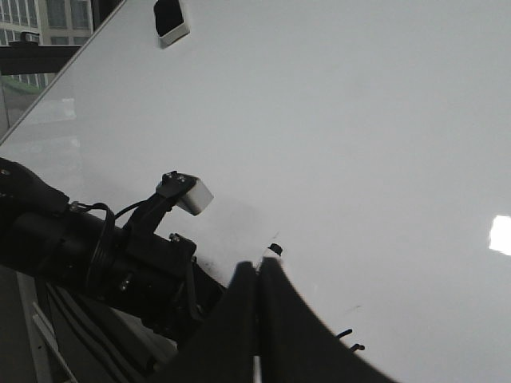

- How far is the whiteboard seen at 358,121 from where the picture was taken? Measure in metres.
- Maybe 0.436 m.
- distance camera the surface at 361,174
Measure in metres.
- The depth is 0.401 m.
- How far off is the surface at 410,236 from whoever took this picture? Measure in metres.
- It's roughly 0.348 m from the lens.
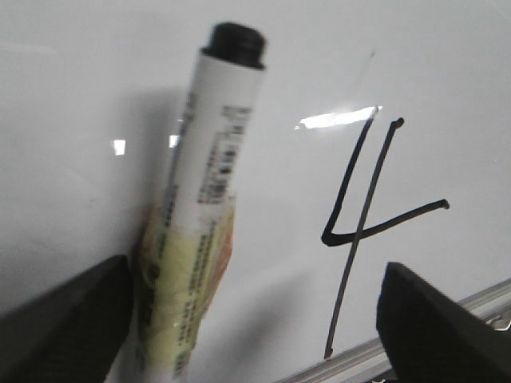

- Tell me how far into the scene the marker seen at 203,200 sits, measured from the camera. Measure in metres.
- 0.084 m from the camera.
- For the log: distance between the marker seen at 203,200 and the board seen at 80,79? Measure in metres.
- I get 0.043 m.
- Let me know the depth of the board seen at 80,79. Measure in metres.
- Around 0.094 m.
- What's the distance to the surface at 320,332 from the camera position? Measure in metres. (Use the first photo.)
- It's 0.076 m away.
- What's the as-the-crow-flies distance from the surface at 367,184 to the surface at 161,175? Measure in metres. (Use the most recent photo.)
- About 0.077 m, straight-line.
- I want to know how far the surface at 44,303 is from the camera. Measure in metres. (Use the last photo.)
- About 0.083 m from the camera.
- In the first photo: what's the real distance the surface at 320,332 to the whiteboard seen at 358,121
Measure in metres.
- Straight line: 0.387 m.
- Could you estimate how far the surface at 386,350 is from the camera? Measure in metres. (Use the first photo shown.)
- I'd estimate 0.312 m.
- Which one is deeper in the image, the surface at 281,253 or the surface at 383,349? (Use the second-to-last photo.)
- The surface at 281,253.
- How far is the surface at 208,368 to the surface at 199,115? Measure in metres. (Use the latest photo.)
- Around 0.093 m.
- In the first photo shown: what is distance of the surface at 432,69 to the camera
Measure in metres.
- Around 0.425 m.
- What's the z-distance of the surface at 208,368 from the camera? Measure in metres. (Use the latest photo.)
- Looks like 0.133 m.
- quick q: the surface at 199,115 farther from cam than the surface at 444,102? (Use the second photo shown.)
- no
